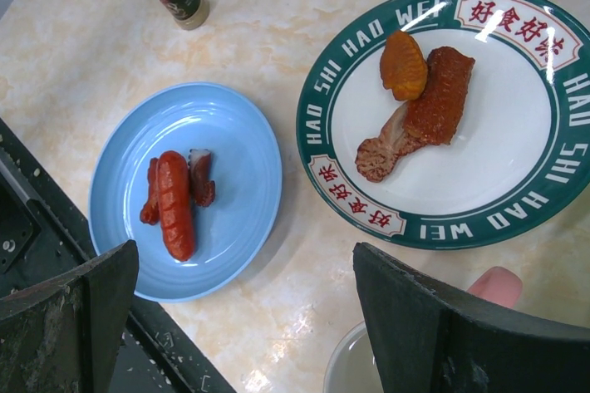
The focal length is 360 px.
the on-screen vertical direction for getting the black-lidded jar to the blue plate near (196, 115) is down
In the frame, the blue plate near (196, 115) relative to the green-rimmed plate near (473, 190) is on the left.
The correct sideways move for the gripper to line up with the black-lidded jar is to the left.
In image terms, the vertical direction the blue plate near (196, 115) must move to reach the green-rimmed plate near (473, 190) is down.
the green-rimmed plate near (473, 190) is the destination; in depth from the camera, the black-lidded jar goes closer
